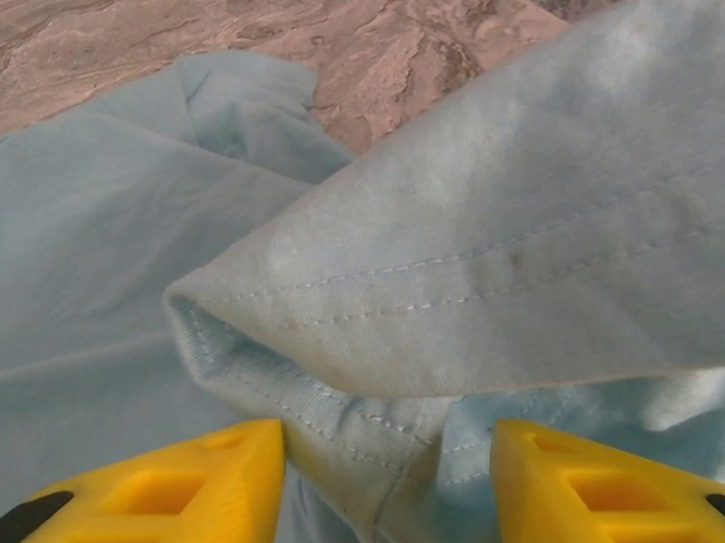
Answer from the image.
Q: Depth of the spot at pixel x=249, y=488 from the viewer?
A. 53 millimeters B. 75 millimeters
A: B
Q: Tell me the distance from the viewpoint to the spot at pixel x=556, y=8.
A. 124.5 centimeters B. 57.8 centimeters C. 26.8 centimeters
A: B
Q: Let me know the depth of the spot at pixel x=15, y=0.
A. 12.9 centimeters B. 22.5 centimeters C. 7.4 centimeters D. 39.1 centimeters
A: D
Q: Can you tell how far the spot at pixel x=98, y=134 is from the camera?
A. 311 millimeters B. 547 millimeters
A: A
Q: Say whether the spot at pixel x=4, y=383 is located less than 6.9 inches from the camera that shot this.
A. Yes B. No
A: B
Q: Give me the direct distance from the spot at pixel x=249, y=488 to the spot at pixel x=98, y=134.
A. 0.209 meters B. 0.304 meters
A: B
